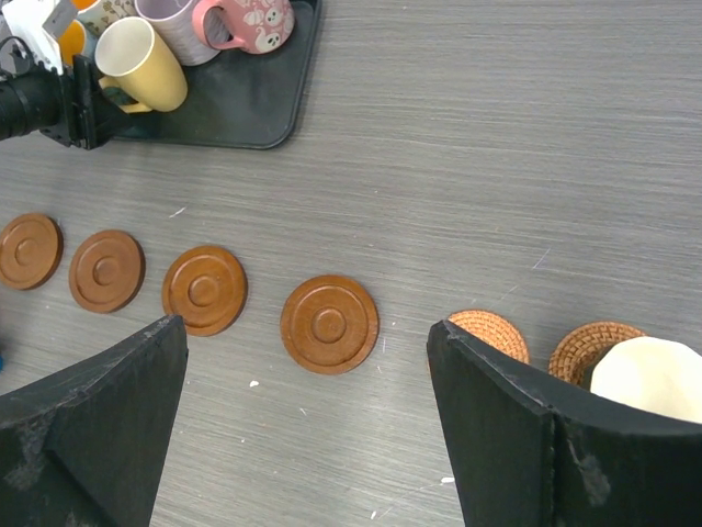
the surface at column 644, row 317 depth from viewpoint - 47.6 cm
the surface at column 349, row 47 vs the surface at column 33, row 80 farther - the surface at column 349, row 47
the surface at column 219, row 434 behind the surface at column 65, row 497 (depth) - 45.2 cm
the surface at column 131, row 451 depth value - 10.0 cm
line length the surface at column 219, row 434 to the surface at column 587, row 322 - 40.7 cm
